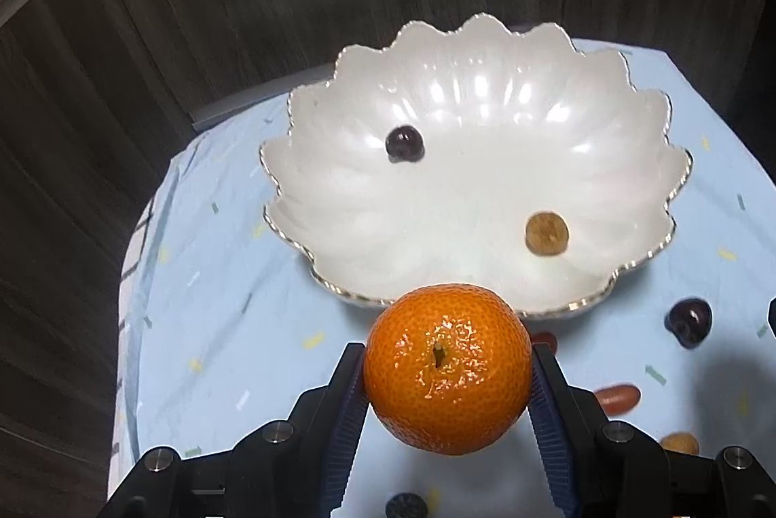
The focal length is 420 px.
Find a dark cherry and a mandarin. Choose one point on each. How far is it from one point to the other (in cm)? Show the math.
Dark cherry: at (687, 320), depth ≈ 21.9 cm
Mandarin: at (449, 351), depth ≈ 9.6 cm
Difference across the image ≈ 14.6 cm
Depth difference = 21.9 - 9.6 = 12.3 cm
Distance = √(difference across the image² + depth difference²) = √(14.6² + 12.3²) = 19.1 cm
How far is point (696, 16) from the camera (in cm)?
55.8
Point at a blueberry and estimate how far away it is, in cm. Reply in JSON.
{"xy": [404, 510], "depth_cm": 18.6}
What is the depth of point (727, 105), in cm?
69.4
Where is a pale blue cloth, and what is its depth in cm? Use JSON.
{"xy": [227, 330], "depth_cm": 26.3}
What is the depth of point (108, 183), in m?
0.567
